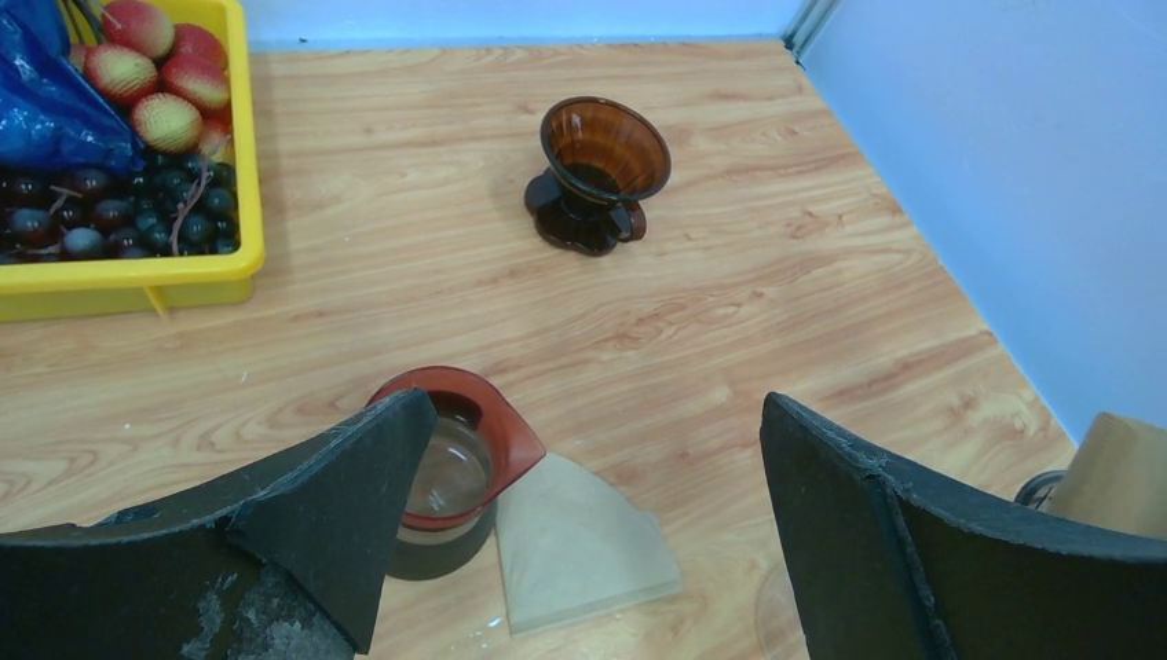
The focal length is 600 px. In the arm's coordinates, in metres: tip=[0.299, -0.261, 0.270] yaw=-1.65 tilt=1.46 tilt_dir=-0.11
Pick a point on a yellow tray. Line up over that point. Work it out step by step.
Yellow tray: at (124, 281)
Spot straight below the gripper: (466, 581)
Offset right in the image ≈ -0.211 m
Offset up in the image ≈ 0.132 m
Image right, in the arm's axes = (cos(yaw), sin(yaw)) = (cos(-1.65), sin(-1.65)) = (-0.079, -0.997)
Image up, in the arm's axes = (-sin(yaw), cos(yaw)) = (0.997, -0.079)
Move = offset right × image right + offset up × image up = -0.211 × (-0.079, -0.997) + 0.132 × (0.997, -0.079) = (0.148, 0.200) m
New position = tip + move = (0.299, -0.261) + (0.148, 0.200) = (0.447, -0.061) m
Distance to move = √(0.148² + 0.200²) = 0.249 m
Lined up already (within 0.02 m)? 0.249 ≥ 0.02, so no
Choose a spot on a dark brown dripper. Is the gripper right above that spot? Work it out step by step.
Dark brown dripper: at (599, 165)
Spot straight below the gripper: (466, 581)
Offset right in the image ≈ 0.069 m
Offset up in the image ≈ 0.333 m
Image right, in the arm's axes = (cos(yaw), sin(yaw)) = (cos(-1.65), sin(-1.65)) = (-0.079, -0.997)
Image up, in the arm's axes = (-sin(yaw), cos(yaw)) = (0.997, -0.079)
Move = offset right × image right + offset up × image up = 0.069 × (-0.079, -0.997) + 0.333 × (0.997, -0.079) = (0.327, -0.095) m
New position = tip + move = (0.299, -0.261) + (0.327, -0.095) = (0.626, -0.356) m
Distance to move = √(0.327² + (-0.095)²) = 0.341 m
Lined up (within 0.02 m)? 0.341 ≥ 0.02, so no
